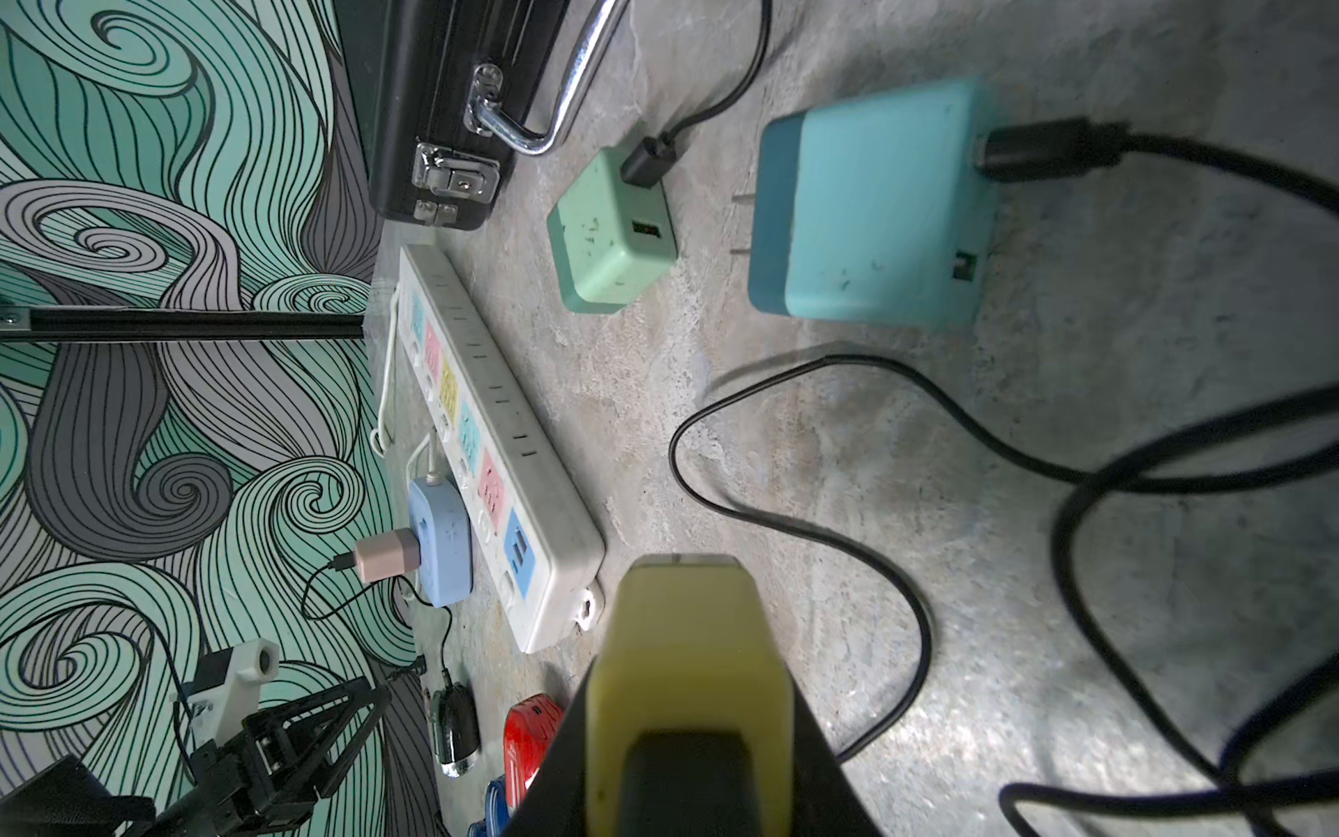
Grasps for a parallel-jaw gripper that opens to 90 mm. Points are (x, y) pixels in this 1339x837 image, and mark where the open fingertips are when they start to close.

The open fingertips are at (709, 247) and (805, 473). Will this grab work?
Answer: No

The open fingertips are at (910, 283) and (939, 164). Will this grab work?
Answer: No

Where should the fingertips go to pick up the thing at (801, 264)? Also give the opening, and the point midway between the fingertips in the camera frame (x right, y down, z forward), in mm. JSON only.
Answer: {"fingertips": [[899, 377], [952, 54]], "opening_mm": 63, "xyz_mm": [54, -39, 104]}

